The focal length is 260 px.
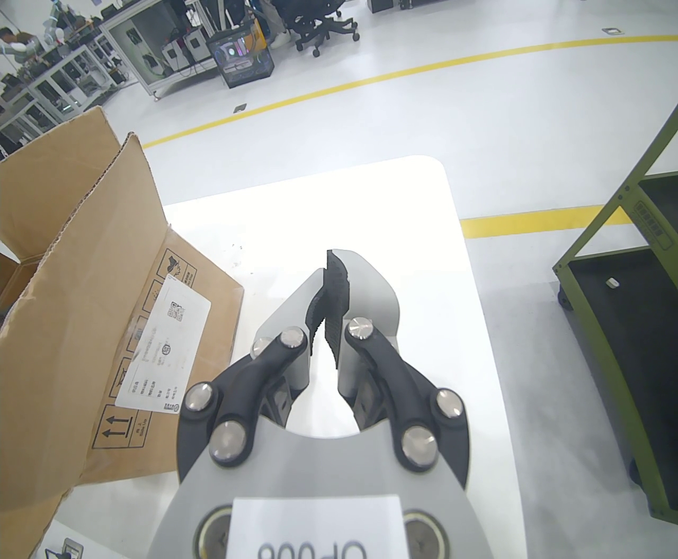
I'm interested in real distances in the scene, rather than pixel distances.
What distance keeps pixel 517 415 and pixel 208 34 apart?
3.757 m

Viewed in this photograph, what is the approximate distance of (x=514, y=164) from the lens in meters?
1.122

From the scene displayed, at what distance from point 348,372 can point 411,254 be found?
0.290 metres

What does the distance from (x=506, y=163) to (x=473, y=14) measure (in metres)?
2.001

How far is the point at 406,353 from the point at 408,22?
3150 mm

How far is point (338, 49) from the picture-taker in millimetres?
2255

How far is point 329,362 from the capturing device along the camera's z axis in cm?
31.2

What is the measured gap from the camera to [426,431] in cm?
5.8

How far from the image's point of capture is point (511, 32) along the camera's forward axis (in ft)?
5.638

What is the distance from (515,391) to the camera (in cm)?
72.3

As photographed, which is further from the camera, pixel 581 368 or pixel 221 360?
pixel 581 368

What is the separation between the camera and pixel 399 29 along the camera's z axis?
2.159 metres

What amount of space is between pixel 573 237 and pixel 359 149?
1.105 m

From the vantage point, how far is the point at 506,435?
22.9 cm

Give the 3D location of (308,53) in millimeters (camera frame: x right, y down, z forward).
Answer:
(-210, -2126, 2379)

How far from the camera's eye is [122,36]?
246.3cm

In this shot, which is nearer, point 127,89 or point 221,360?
point 221,360

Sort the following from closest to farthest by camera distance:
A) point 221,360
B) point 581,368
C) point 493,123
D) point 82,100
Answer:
point 221,360 < point 581,368 < point 493,123 < point 82,100

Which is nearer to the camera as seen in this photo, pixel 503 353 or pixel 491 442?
pixel 491 442

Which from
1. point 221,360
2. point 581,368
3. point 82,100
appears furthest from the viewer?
point 82,100

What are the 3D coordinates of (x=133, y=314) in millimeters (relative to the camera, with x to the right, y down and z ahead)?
(-165, 37, 208)

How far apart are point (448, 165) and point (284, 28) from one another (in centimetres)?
252.3

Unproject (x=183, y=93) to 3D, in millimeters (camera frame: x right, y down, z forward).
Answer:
(-1692, -2038, 2800)
